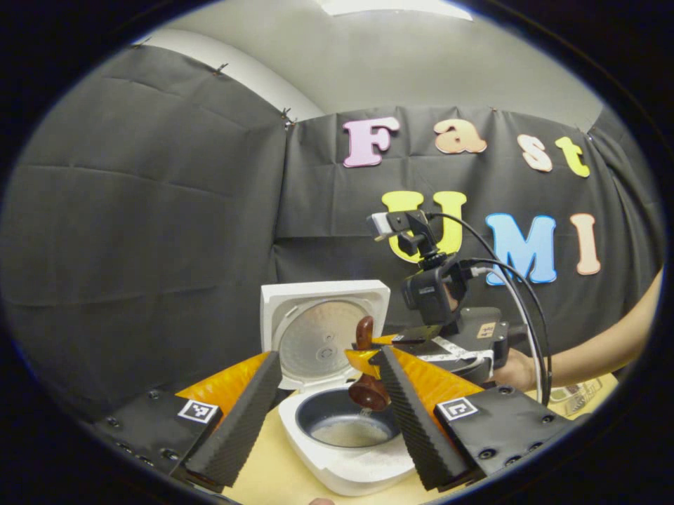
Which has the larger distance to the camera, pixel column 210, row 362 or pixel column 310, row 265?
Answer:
pixel column 310, row 265
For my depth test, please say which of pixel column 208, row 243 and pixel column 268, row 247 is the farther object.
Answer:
pixel column 268, row 247
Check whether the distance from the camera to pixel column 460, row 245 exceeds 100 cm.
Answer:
nope
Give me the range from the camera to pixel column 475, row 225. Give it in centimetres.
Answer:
about 81.2 cm
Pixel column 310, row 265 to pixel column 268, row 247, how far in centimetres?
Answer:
about 22.8 cm
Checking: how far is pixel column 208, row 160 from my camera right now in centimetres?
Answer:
about 73.3 cm
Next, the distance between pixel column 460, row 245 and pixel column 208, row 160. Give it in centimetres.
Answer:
about 111.0 cm
